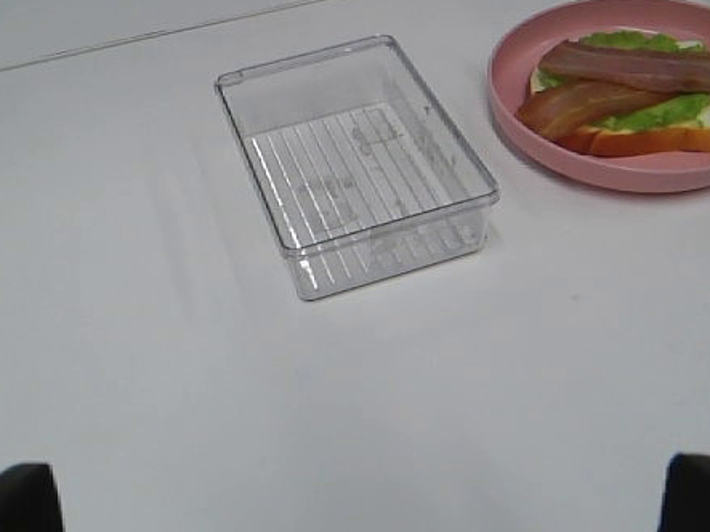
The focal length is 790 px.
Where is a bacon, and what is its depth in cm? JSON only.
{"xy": [648, 69], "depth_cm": 53.9}
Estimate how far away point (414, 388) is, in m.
0.430
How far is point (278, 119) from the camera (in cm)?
58.6
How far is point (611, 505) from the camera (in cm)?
38.0
